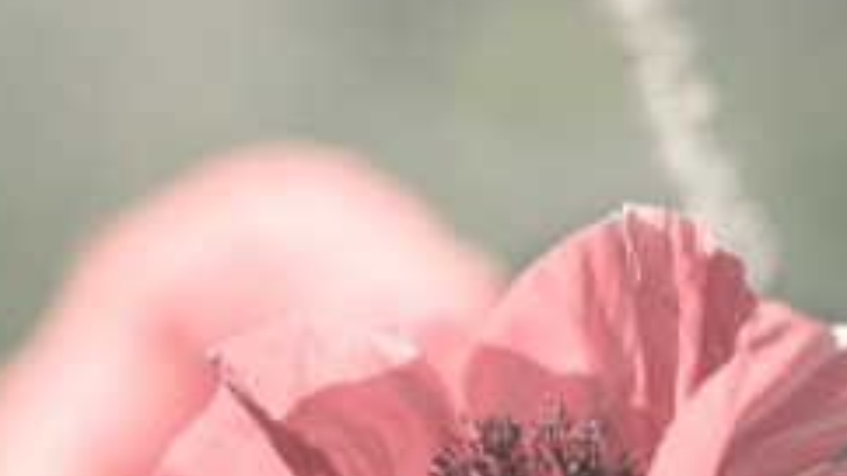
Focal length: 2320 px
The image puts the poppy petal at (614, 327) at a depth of 19.7 cm.
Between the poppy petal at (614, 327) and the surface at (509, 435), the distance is 1.4 cm.
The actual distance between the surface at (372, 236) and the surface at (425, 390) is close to 6.8 cm.
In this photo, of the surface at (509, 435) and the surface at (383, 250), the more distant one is the surface at (383, 250).
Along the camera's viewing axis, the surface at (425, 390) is 19.9 cm out.
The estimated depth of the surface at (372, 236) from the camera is 26.4 cm.
